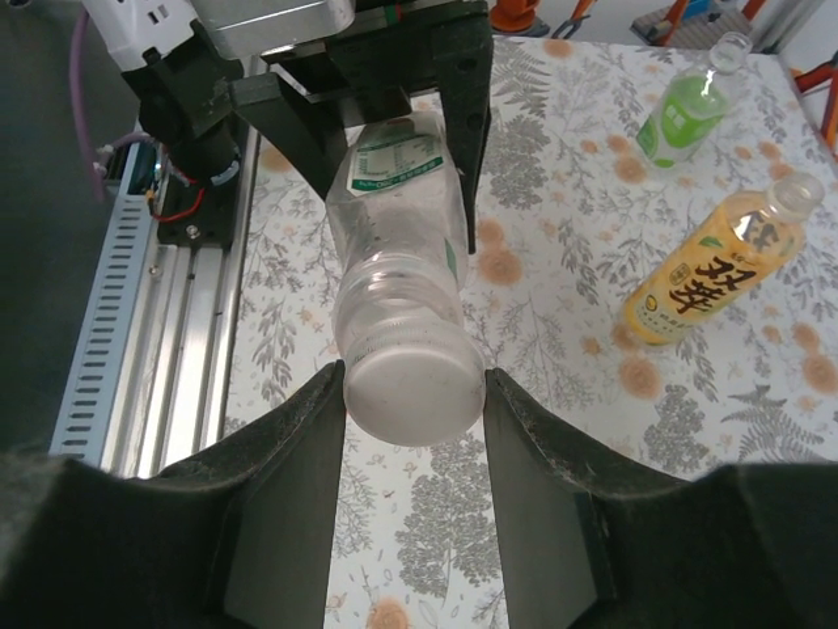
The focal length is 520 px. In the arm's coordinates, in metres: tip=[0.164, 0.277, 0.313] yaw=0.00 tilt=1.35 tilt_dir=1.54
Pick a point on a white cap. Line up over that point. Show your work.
White cap: at (409, 395)
Spot straight below the gripper: (415, 378)
Error right in the image ≈ -0.003 m
Error up in the image ≈ -0.008 m
Image right, in the arm's axes = (cos(yaw), sin(yaw)) = (cos(0.00), sin(0.00)) = (1.000, 0.000)
Image up, in the arm's axes = (-sin(yaw), cos(yaw)) = (0.000, 1.000)
Move = error right × image right + error up × image up = -0.003 × (1.000, 0.000) + (-0.008) × (0.000, 1.000) = (-0.003, -0.008) m
Target = tip + move = (0.164, 0.277) + (-0.003, -0.008) = (0.161, 0.269) m
Length of the move = √((-0.003)² + (-0.008)²) = 0.009 m
Lined up to begin with (within 0.02 m)? 0.009 < 0.02, so yes
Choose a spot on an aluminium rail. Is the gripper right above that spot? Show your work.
Aluminium rail: at (145, 329)
Spot straight below the gripper: (415, 378)
Error right in the image ≈ -0.211 m
Error up in the image ≈ 0.148 m
Image right, in the arm's axes = (cos(yaw), sin(yaw)) = (cos(0.00), sin(0.00)) = (1.000, 0.000)
Image up, in the arm's axes = (-sin(yaw), cos(yaw)) = (0.000, 1.000)
Move = error right × image right + error up × image up = -0.211 × (1.000, 0.000) + 0.148 × (0.000, 1.000) = (-0.211, 0.148) m
Target = tip + move = (0.164, 0.277) + (-0.211, 0.148) = (-0.047, 0.425) m
Length of the move = √((-0.211)² + 0.148²) = 0.258 m
Lined up (within 0.02 m)? 0.258 ≥ 0.02, so no
